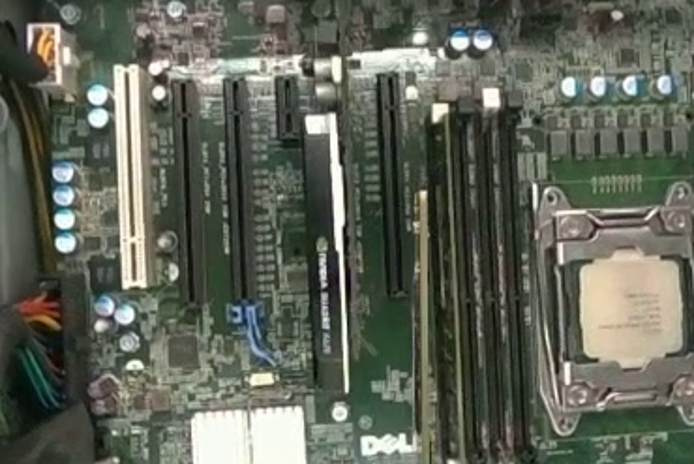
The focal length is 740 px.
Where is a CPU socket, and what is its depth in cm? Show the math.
Position in the image: (621, 307)
Edge pixels: (620, 209), (631, 408)
Span in pixels = √((631 − 620)² + (408 − 209)²) = 199 px
Actual span ≈ 8.2 cm
Distance = focal length × actual span ÷ span in pixels = 740 × 8.2 ÷ 199 = 30.5 cm
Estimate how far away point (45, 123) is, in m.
0.289
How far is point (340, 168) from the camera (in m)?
0.234
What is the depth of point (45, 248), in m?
0.287
